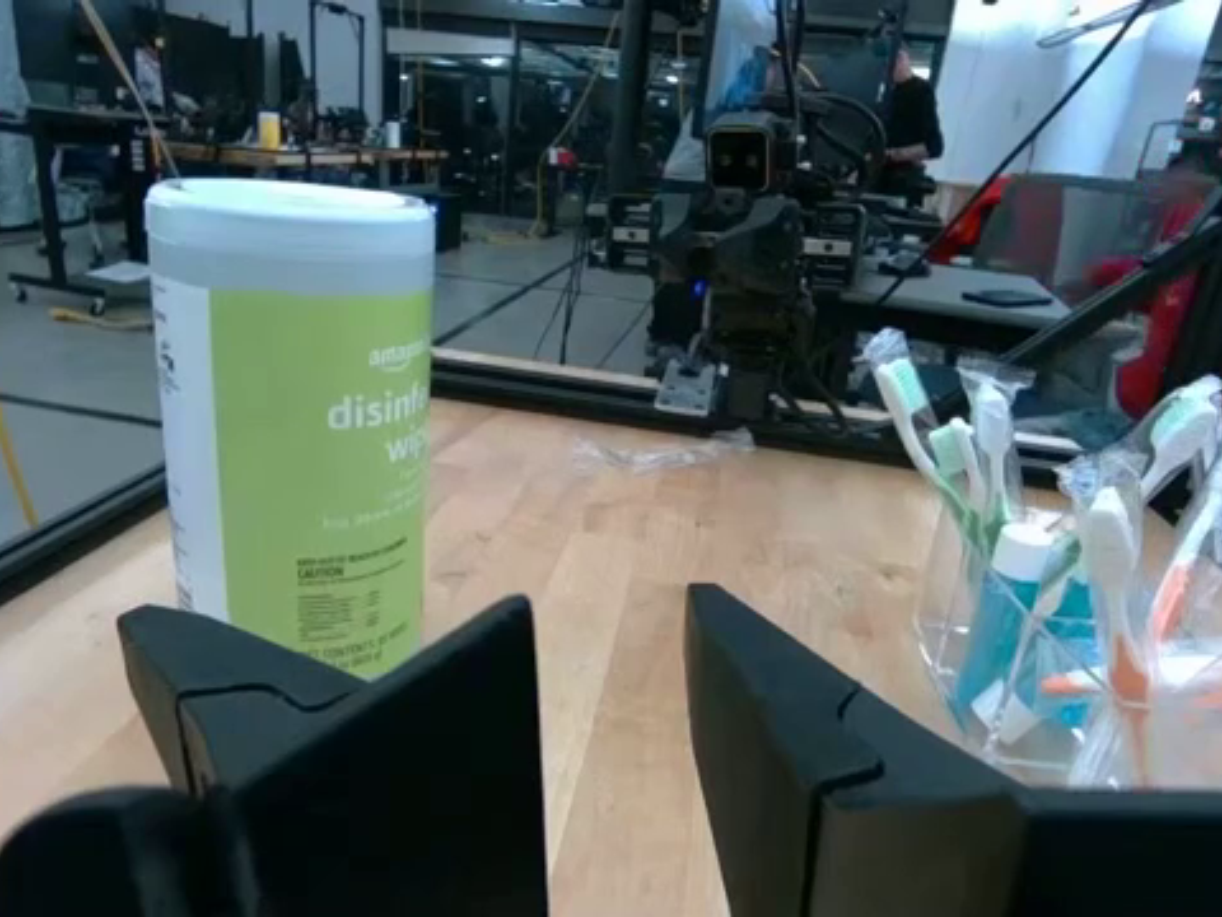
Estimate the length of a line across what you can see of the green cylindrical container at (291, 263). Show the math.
Real span ≈ 10.0 cm
Edges: (164, 423), (426, 432)
Span in the image = √((426 − 164)² + (432 − 423)²) = 262 px
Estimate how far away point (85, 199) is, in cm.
498.8
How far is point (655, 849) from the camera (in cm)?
31.7
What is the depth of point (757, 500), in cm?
65.0
